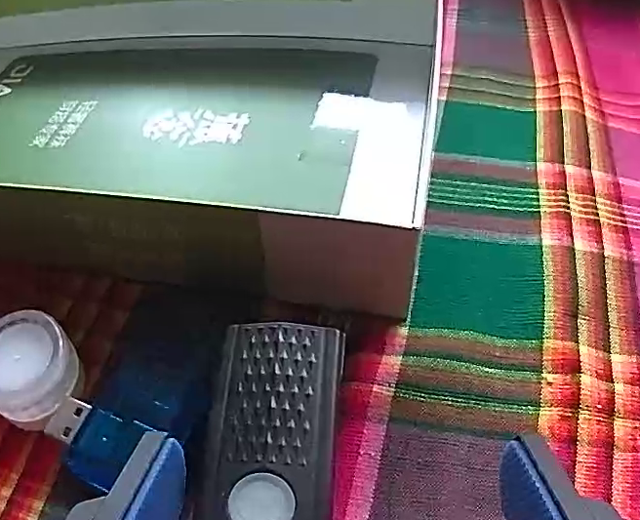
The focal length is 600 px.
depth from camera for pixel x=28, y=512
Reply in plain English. About 0.125m from the camera.
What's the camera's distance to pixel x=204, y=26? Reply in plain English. I'd estimate 0.258m.
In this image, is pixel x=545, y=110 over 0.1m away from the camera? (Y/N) Y
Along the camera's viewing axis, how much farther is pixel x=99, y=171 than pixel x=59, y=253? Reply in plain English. Something like 0.038m.
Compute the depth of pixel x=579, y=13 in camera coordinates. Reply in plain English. That's 0.292m.
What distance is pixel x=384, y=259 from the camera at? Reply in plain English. Looks like 0.143m.
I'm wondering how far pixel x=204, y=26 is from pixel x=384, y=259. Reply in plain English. Somewhere around 0.171m.
